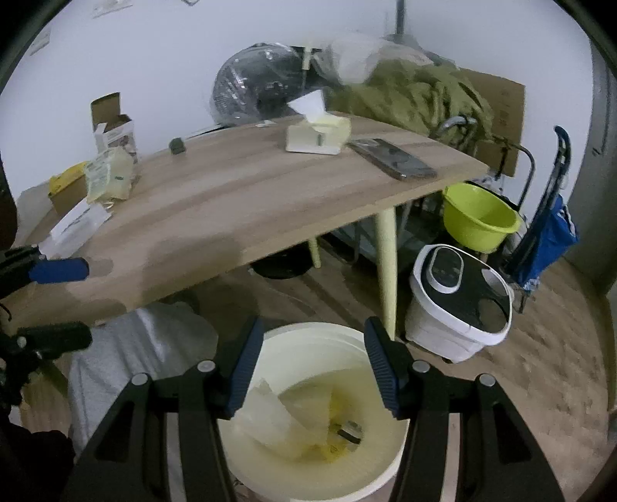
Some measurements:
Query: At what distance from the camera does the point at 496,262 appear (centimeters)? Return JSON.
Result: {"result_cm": 101.8}
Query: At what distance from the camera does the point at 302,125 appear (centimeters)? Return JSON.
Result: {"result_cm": 34.4}
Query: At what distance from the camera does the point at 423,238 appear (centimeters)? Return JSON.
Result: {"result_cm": 115.0}
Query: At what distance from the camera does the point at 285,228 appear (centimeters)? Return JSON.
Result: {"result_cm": 22.1}
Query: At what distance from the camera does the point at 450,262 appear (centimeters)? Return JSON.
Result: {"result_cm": 69.8}
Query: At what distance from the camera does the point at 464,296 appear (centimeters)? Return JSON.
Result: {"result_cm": 61.7}
